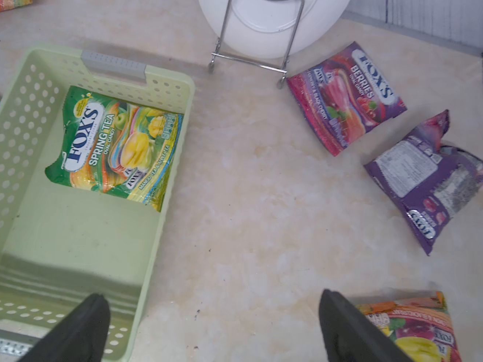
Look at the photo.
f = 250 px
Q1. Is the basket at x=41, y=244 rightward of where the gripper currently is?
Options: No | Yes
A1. No

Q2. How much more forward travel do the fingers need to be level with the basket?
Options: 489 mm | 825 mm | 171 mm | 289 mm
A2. 171 mm

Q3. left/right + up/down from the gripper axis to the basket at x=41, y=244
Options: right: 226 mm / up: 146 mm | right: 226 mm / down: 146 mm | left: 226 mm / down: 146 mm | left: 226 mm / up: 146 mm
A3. left: 226 mm / down: 146 mm

